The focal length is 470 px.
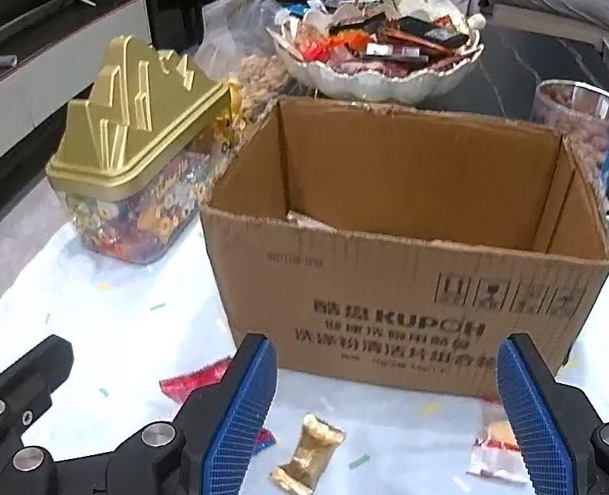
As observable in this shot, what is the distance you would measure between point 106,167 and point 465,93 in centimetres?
54.8

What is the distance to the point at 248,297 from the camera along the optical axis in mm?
298

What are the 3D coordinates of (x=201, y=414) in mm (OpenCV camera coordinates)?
(-22, 34, 92)

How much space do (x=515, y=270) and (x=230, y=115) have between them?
1.298ft

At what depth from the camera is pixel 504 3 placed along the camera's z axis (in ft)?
5.241

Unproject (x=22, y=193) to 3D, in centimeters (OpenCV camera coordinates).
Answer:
(-90.9, -15.1, 130.7)

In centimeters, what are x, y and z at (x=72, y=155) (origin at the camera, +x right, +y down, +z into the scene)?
(-22.1, -8.0, 40.1)

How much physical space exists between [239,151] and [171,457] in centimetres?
24.5

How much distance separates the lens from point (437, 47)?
52.1cm

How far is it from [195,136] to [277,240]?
0.260m

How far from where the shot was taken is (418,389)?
32.4 centimetres

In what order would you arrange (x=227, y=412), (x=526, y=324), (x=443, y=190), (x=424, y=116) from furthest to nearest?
(x=443, y=190), (x=424, y=116), (x=526, y=324), (x=227, y=412)

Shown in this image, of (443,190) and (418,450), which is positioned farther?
(443,190)

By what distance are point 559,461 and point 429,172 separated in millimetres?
313

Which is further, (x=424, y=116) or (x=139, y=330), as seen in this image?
(x=139, y=330)

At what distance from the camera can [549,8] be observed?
1.504 m

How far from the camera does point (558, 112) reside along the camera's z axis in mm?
355

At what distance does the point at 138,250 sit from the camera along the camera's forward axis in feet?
1.457

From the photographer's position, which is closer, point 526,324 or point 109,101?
point 526,324

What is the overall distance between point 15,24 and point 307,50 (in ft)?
4.484

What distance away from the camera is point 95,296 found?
0.424 metres

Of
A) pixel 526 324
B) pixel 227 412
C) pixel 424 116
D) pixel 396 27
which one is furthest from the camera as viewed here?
pixel 396 27

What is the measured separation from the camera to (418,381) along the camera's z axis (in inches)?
12.48
